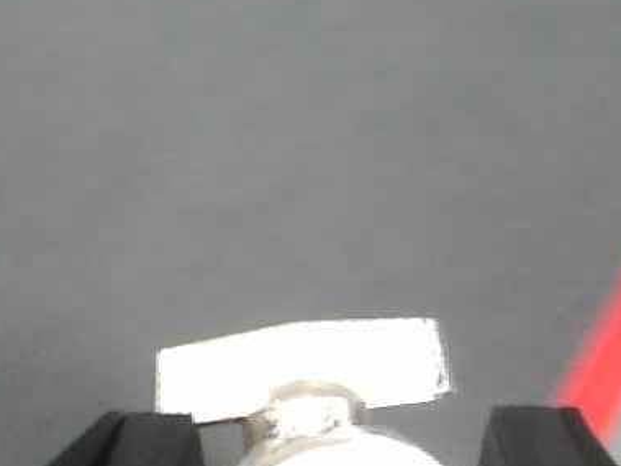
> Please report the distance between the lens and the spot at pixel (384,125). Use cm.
about 49.0cm
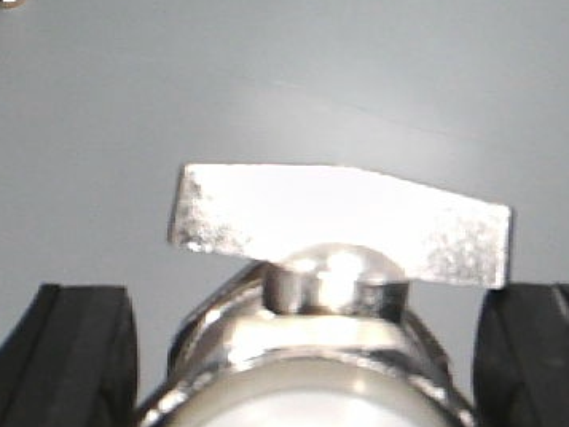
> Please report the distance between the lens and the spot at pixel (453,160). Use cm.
about 132.7cm
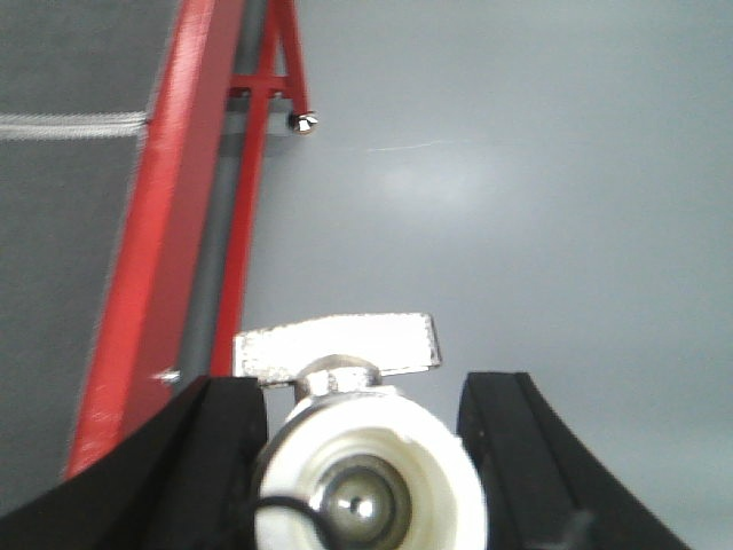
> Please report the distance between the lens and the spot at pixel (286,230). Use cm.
about 135.7cm
